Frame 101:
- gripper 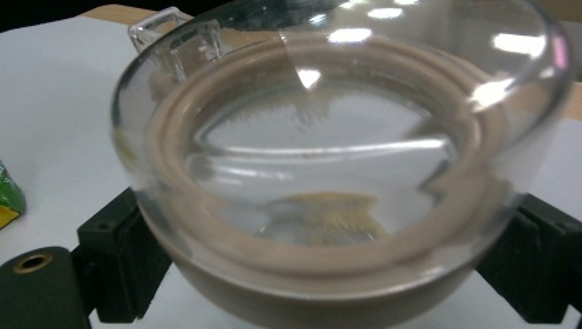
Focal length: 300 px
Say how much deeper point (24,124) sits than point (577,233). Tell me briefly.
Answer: About 174 mm further away.
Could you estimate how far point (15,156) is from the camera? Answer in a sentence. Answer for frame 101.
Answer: It's about 210 mm away.
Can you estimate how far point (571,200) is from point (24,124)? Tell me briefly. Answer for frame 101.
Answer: About 366 mm.
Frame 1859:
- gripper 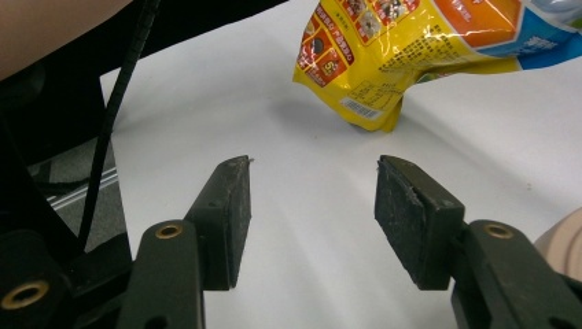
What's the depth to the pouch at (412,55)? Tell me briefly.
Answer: Looks like 169 mm.
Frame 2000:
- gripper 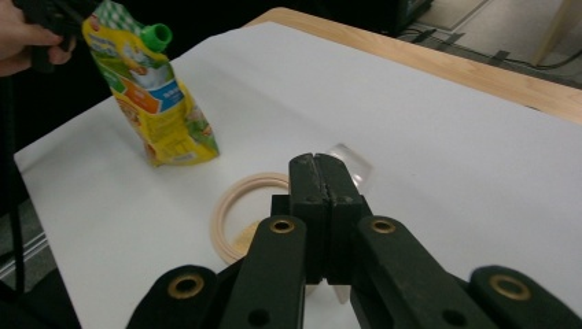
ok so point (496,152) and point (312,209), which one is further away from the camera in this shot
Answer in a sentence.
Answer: It would be point (496,152).
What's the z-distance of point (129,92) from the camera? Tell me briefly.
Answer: About 315 mm.
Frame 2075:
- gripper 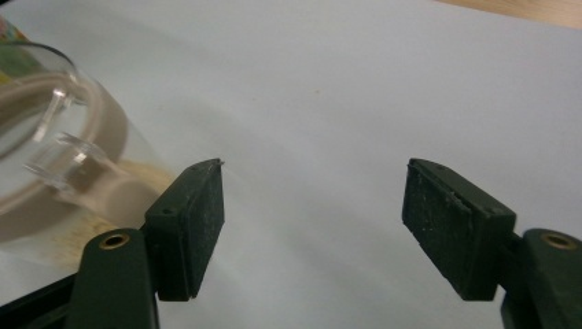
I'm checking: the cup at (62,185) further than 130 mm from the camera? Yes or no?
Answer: No
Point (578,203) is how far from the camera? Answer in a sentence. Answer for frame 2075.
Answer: I'd say 164 mm.
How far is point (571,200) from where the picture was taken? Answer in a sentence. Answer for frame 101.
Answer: I'd say 147 mm.
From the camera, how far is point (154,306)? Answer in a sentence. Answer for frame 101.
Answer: That's 131 mm.
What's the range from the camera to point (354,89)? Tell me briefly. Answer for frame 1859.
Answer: Roughly 200 mm.
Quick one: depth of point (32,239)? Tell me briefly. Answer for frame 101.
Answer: Approximately 161 mm.
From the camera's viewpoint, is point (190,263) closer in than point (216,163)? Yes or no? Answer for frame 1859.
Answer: Yes
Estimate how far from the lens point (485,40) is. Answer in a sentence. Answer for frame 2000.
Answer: It's 1576 mm away.
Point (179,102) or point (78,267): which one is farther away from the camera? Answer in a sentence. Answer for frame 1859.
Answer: It's point (179,102).
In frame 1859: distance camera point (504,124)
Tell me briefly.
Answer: Looks like 233 mm.
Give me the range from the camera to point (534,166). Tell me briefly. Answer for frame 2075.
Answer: Somewhere near 179 mm.
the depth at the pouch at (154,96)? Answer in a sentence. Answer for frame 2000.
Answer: It's about 297 mm away.
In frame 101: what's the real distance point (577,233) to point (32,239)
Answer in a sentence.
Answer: I'd say 225 mm.
